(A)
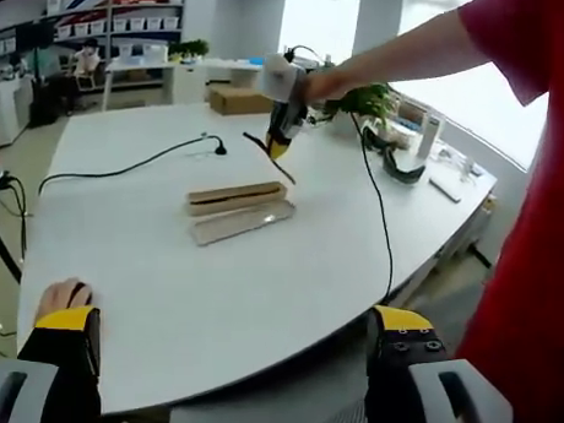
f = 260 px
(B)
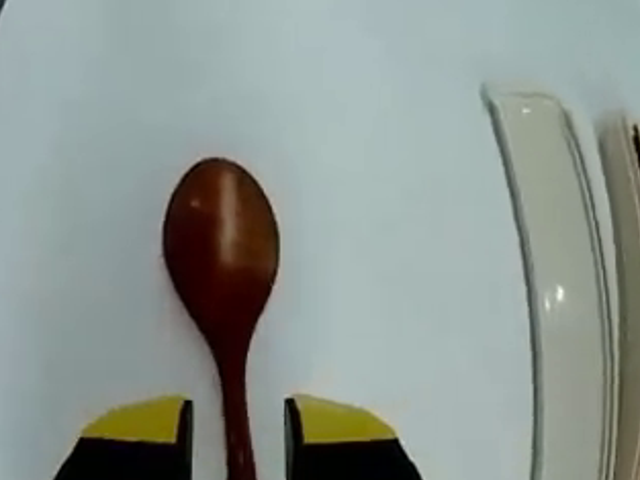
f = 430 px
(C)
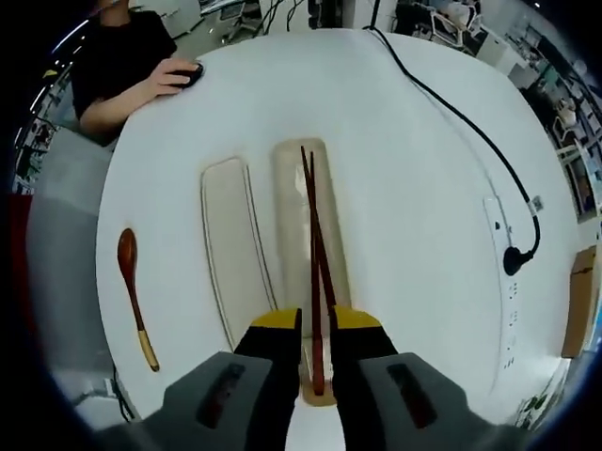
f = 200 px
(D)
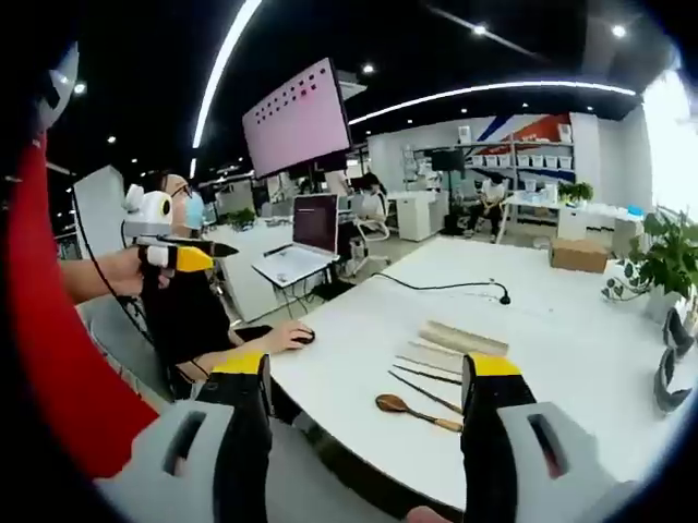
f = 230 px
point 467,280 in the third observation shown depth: 154 mm
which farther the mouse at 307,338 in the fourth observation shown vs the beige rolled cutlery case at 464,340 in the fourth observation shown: the mouse
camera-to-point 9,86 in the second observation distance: 146 mm
